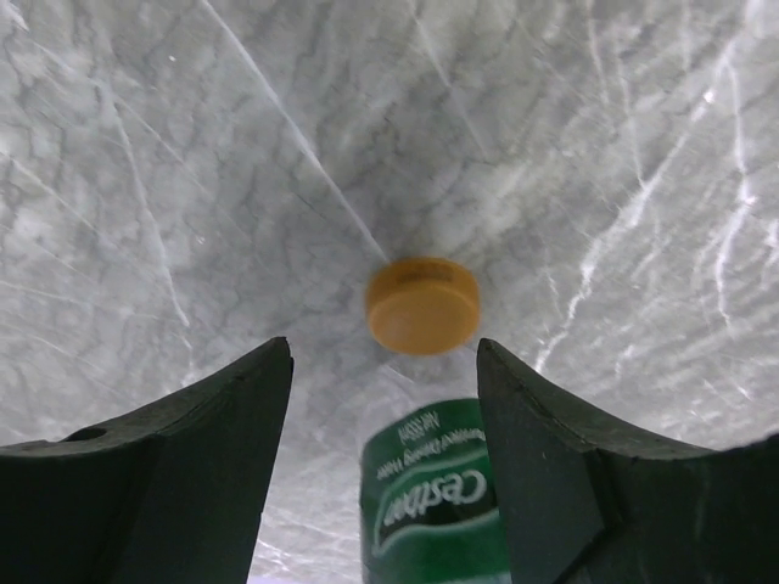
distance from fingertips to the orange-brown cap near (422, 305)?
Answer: Around 2.2cm to the orange-brown cap near (422, 305).
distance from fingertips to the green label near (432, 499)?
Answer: Around 4.8cm to the green label near (432, 499).
